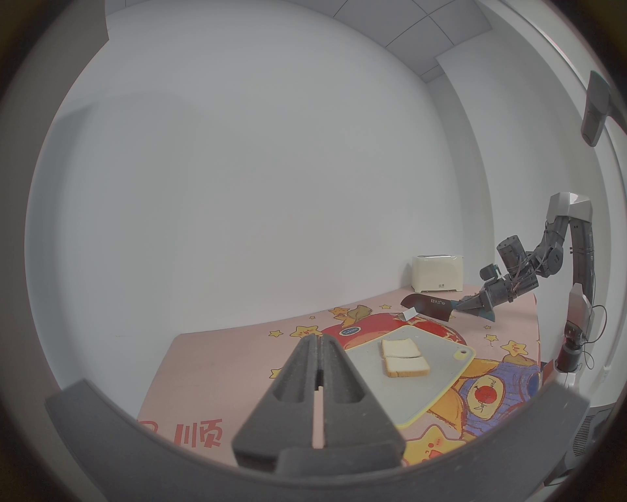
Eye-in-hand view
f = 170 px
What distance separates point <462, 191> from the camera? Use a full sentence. Point <462, 191> sits 117 centimeters from the camera.
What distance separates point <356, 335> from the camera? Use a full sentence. Point <356, 335> sits 39 centimeters from the camera.
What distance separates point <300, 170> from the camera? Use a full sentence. Point <300, 170> sits 54 centimeters from the camera.
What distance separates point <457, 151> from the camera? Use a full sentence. Point <457, 151> sits 111 centimeters from the camera.
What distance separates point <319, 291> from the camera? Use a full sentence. Point <319, 291> sits 57 centimeters from the camera.
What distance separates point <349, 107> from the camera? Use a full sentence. Point <349, 107> sits 65 centimeters from the camera.
